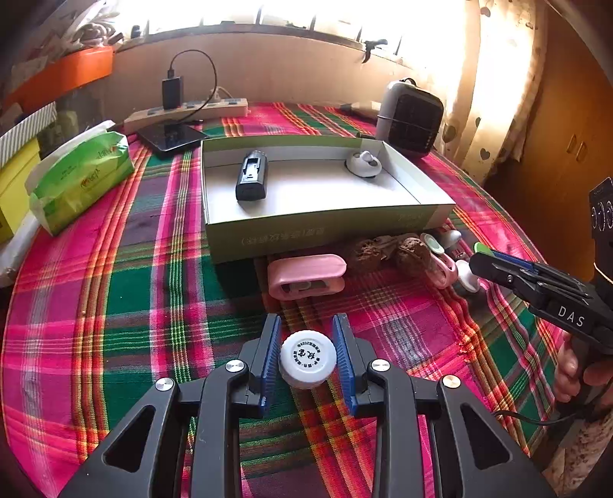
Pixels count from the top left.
### What is the distance between the camera and the pink clip at column 307, row 276?
13.6 cm.

### What is the distance between the camera and the black battery-like block at column 251, row 176?
19.7 cm.

### What is the distance between the camera and the spot at pixel column 362, row 410?
6.5 cm.

### What is the distance between the camera and the open white-lined box at column 326, row 232?
17.1 cm.

### What is the distance between the camera and the dark phone at column 172, row 136?
27.1 cm.

### What is the distance between the camera and the power strip at column 188, row 111?
33.4 cm.

### the camera and the printed round cap at column 307, row 354 less than 20 cm apart?
Yes.

